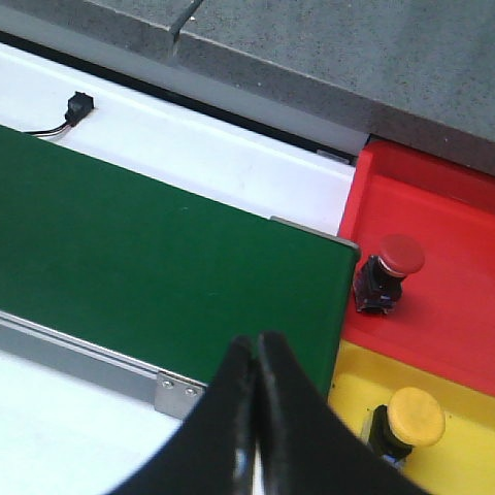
(1) Would the left arm have the shorter reach to the yellow button located at (x=417, y=422), if arms stood at the photo's left and right edges?
Solution: no
(2) If you push the yellow button located at (x=417, y=422) toward the centre of the photo, on which side of it are you, left or right?
Solution: right
